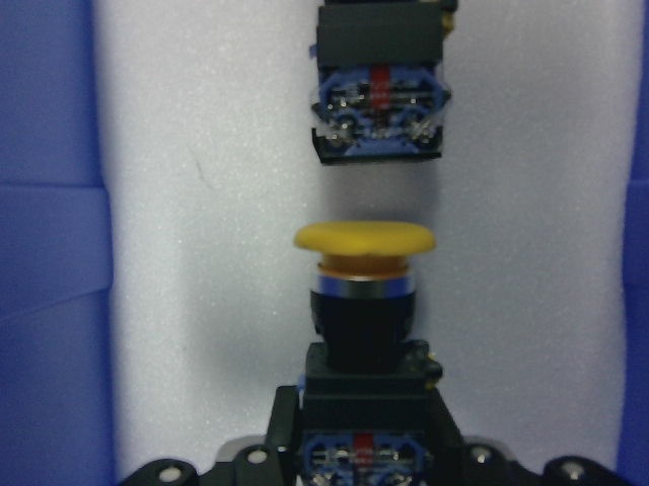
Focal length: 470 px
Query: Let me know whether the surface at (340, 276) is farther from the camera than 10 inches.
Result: No
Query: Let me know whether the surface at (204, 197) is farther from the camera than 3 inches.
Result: Yes
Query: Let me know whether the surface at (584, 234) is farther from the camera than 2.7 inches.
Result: Yes
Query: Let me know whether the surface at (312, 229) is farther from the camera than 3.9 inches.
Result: Yes
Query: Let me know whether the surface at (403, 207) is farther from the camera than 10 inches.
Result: No
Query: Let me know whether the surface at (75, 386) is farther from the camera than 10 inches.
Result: No
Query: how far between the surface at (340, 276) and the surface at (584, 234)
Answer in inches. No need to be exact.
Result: 3
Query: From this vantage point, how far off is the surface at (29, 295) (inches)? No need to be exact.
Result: 5
